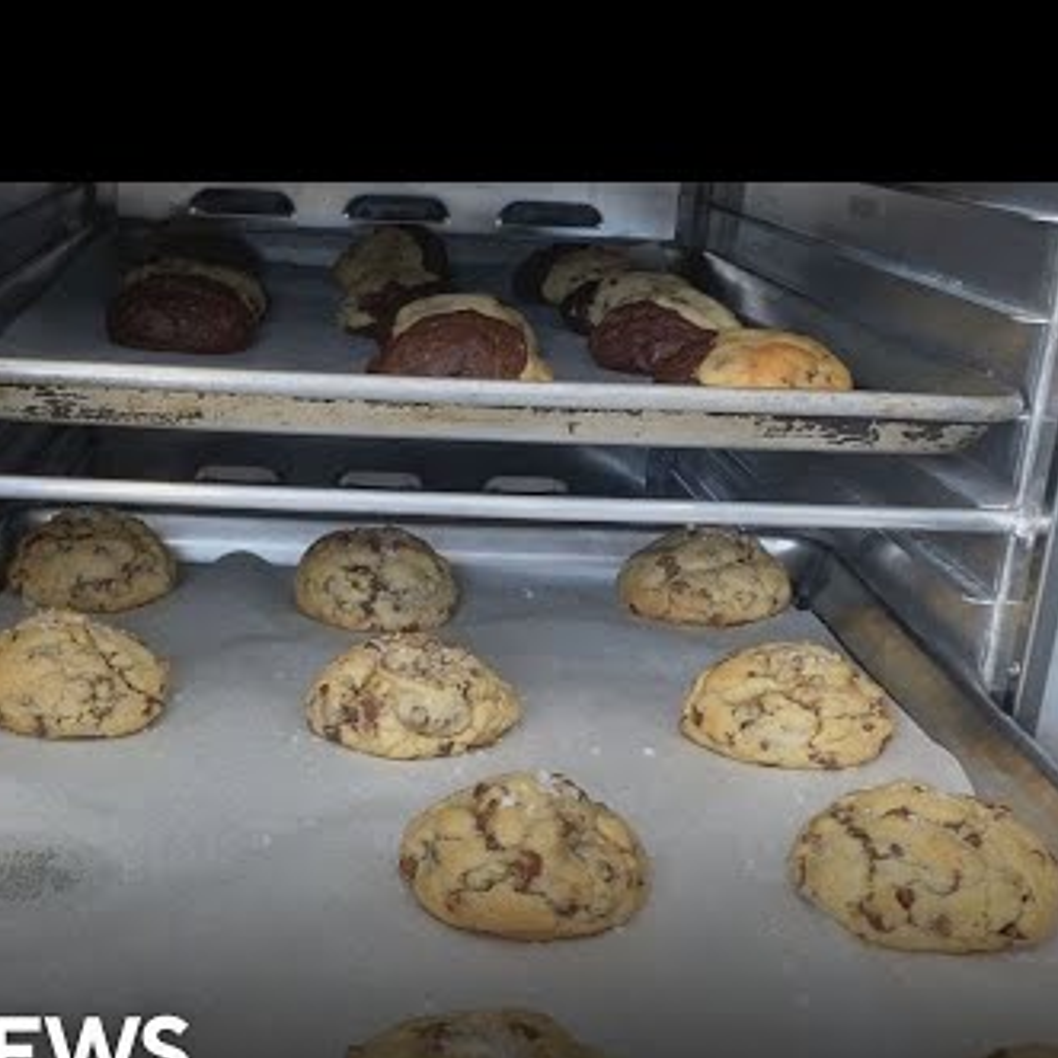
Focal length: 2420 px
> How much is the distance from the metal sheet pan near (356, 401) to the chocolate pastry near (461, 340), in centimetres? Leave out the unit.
13.2
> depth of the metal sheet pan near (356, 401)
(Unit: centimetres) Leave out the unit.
94.0
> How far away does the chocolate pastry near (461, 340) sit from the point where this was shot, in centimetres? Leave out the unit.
105.5
